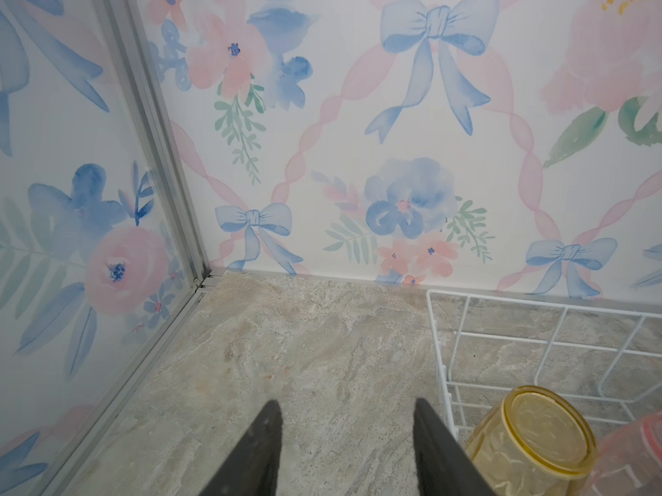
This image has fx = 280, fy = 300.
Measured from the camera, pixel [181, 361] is 39 centimeters away.
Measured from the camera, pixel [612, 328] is 42 centimeters away.
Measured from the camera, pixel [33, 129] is 31 centimeters away.
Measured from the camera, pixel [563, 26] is 33 centimeters away.
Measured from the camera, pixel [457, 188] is 44 centimeters away.
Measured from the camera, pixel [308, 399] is 34 centimeters away.
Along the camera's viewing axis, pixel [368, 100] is 40 centimeters out.
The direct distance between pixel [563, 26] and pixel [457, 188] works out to 21 centimeters.
